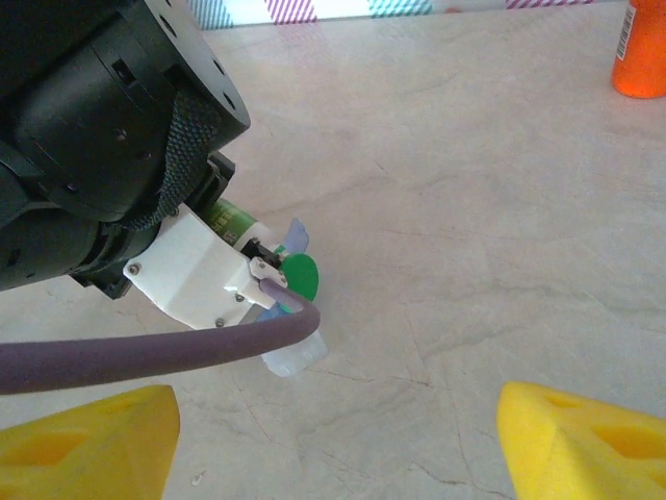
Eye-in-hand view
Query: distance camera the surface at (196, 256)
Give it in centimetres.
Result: 21.6
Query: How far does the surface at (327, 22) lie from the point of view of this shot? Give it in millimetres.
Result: 577
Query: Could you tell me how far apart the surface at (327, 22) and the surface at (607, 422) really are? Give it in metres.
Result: 0.620
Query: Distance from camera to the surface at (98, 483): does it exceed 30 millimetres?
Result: Yes.
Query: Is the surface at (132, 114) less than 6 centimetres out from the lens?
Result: No.
